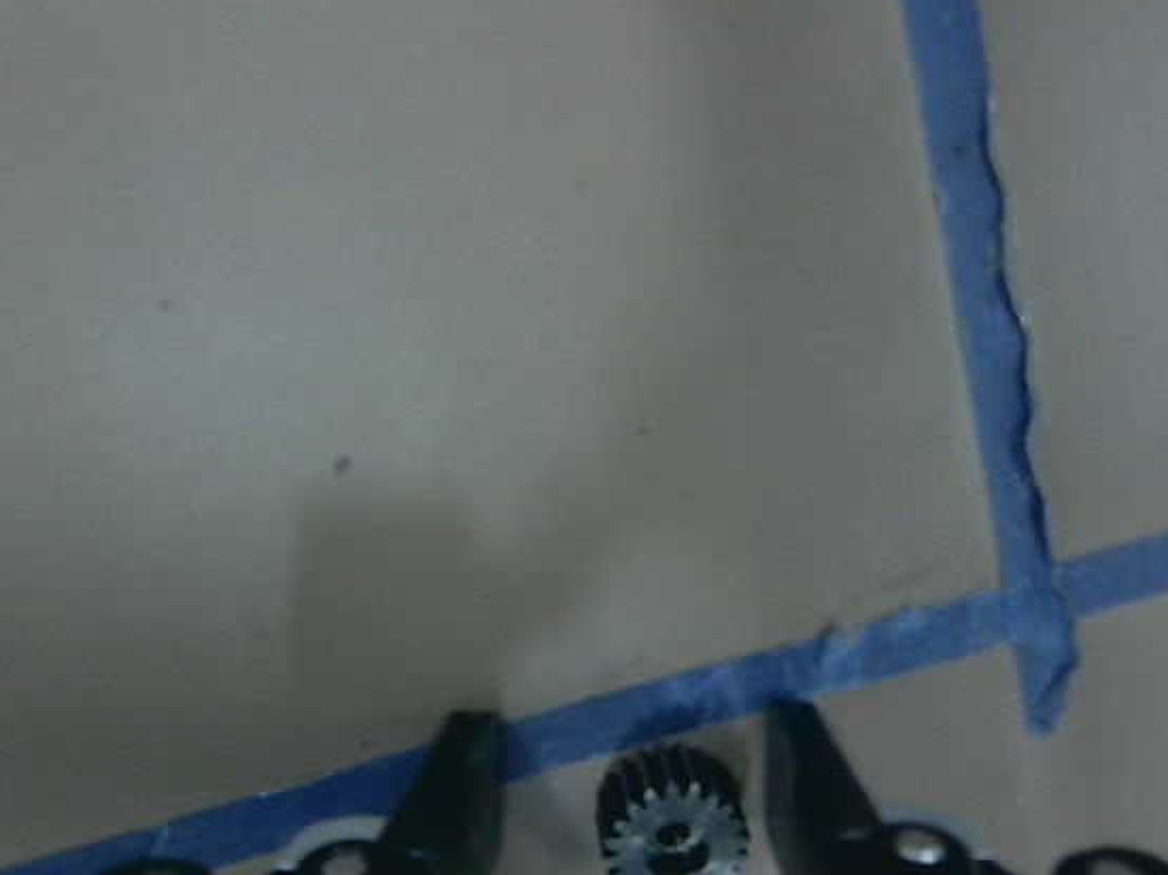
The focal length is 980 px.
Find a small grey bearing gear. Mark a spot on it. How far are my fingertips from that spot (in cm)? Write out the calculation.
Where the fingertips would meet: at (623, 758), depth ≈ 16.0 cm
Small grey bearing gear: at (672, 816), depth ≈ 14.2 cm
Forward = object depth - fingertip depth = 14.2 - 16.0 = -1.8 cm
Right of the fingertips ≈ 0.6 cm
Down from the fingertips ≈ 0.2 cm
Total distance = √(forward² + right² + down²) = √((-1.8)² + 0.6² + 0.2²) = 1.9 cm
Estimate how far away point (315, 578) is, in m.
0.143
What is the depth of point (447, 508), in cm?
14.2
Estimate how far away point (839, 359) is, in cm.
14.0
